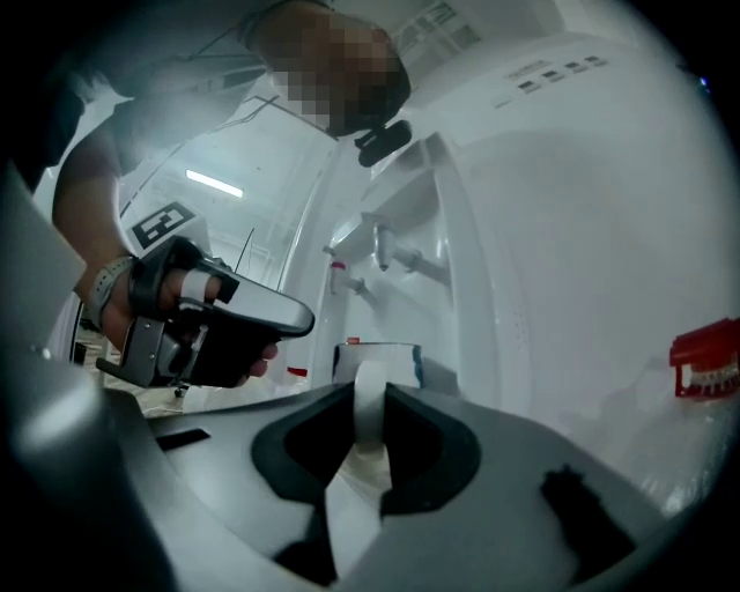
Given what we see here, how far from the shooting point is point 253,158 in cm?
232.3

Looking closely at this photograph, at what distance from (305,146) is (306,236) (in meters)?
2.730

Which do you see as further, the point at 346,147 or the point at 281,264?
the point at 281,264

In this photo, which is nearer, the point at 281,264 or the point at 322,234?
the point at 322,234

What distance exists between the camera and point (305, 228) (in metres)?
0.832

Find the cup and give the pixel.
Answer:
[398, 362]

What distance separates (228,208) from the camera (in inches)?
115.41

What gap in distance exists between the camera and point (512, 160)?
290mm

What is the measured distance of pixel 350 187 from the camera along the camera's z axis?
3.512ft

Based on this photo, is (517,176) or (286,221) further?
(286,221)

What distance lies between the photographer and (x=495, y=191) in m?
0.301

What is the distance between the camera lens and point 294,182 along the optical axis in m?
2.784

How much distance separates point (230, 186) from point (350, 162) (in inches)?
103.97

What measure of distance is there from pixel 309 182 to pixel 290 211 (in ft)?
2.550

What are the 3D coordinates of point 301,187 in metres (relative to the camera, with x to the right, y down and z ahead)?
(-1.333, -2.003, 2.893)

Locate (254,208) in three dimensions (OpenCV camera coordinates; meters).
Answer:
(-2.467, -1.793, 3.088)

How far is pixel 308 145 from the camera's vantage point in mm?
2288

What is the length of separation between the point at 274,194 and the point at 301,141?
1177 mm
